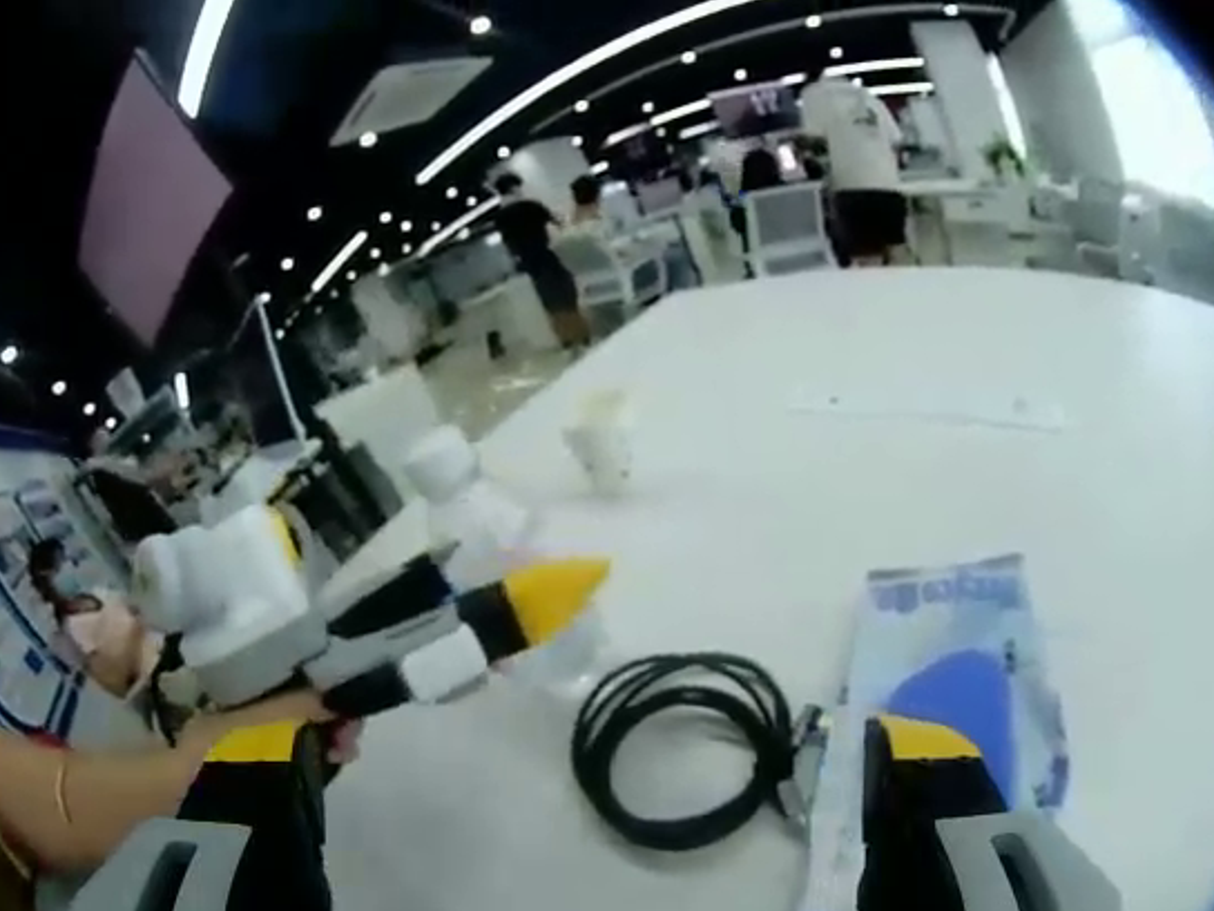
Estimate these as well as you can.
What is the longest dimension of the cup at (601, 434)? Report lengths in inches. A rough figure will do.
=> 4
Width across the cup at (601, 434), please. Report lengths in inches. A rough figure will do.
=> 2
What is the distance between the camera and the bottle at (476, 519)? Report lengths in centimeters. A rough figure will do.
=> 22
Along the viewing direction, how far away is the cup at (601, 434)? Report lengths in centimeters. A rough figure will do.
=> 40
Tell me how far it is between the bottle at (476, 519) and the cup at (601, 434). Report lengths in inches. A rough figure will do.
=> 8
